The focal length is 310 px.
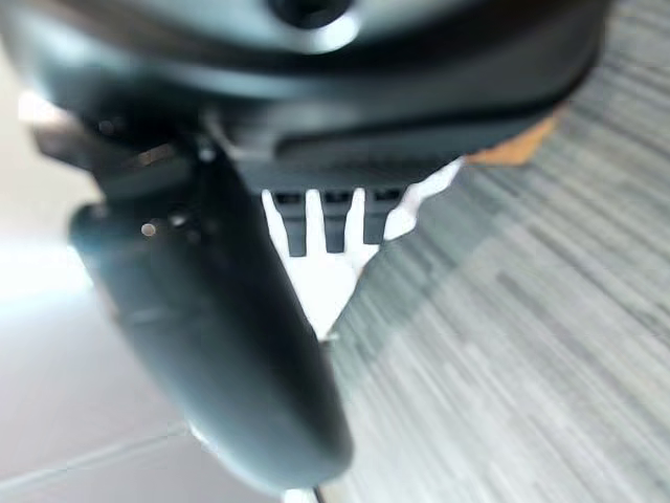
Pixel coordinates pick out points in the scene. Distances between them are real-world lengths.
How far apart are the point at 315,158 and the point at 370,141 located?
1.2 centimetres

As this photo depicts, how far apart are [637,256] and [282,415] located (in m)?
0.825

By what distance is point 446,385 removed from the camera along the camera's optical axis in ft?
2.934

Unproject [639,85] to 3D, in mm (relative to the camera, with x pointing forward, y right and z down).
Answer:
(594, 584, -340)

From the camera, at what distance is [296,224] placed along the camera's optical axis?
0.460ft

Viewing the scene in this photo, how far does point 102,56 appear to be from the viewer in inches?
1.77

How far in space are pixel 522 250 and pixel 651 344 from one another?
0.297 m

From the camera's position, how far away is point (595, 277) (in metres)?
0.685

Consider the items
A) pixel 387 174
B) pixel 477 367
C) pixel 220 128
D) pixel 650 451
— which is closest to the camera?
pixel 220 128

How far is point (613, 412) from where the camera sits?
65.7 cm

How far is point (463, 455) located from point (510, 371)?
276 millimetres

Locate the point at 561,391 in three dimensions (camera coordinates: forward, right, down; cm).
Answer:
(71.9, 51.7, 29.3)

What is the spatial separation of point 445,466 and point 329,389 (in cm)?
102.8

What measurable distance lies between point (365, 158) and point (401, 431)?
1.087 m

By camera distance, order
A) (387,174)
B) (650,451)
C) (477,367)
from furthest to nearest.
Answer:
(477,367), (650,451), (387,174)

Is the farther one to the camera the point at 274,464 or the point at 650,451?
the point at 650,451

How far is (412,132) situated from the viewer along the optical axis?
0.062 metres

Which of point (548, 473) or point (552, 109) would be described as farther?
point (548, 473)

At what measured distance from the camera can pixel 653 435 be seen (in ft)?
2.017

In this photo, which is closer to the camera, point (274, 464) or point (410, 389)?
point (274, 464)

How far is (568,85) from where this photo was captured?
0.059 m

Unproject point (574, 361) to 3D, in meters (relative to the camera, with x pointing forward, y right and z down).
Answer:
(0.707, 0.537, 0.220)

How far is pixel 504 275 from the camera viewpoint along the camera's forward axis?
2.627ft
